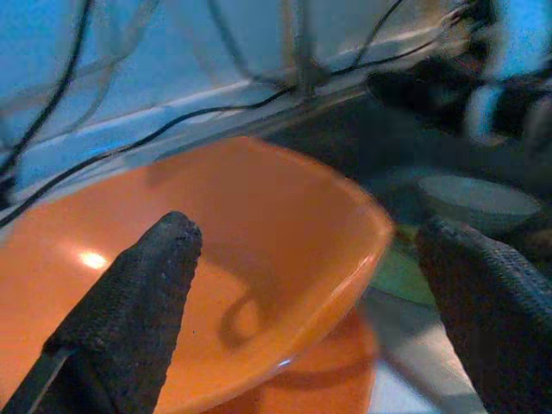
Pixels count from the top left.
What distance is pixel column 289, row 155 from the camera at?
0.252 m
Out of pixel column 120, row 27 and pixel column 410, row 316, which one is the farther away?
pixel column 120, row 27
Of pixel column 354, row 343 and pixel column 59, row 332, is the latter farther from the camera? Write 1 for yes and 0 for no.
0
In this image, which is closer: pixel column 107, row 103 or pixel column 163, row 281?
pixel column 163, row 281
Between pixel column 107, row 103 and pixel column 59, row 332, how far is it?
0.416 m
